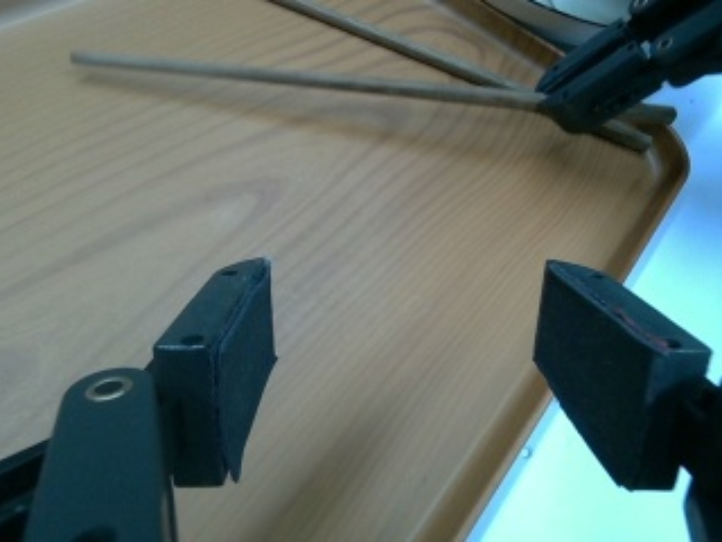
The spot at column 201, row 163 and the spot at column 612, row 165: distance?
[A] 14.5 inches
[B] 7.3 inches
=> B
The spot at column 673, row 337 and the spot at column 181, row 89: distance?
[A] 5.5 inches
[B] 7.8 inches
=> B
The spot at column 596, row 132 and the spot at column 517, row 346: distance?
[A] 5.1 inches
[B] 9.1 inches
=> A
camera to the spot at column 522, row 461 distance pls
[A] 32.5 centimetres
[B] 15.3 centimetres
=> B
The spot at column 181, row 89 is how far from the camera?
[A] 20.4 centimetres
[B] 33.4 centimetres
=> A
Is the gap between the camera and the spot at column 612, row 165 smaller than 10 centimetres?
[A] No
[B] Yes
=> A
